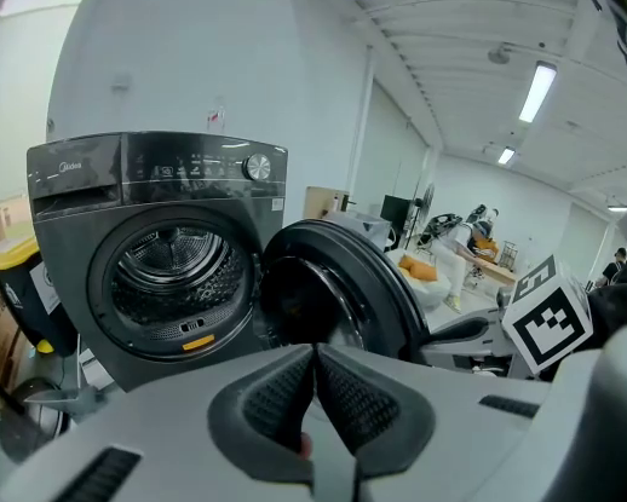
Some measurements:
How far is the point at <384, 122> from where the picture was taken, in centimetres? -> The depth is 240.0cm.
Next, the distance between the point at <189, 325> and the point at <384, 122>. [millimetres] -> About 3290mm, straight-line.
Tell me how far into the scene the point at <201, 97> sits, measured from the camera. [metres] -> It's 0.771m away.
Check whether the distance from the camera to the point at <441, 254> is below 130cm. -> No
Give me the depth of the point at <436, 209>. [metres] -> That's 4.608m.
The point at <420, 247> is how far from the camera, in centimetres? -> It's 247.1cm away.
